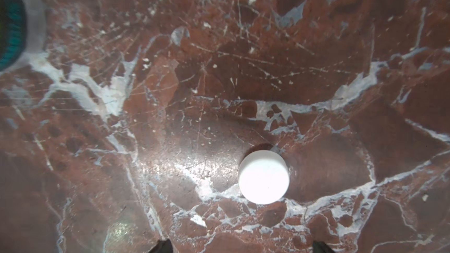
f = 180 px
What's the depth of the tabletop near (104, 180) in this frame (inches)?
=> Close to 5.9 in.
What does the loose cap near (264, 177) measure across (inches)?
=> The loose cap near (264, 177): about 1.5 in.
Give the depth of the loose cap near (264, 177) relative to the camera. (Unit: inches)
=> The loose cap near (264, 177) sits about 5.3 in away.
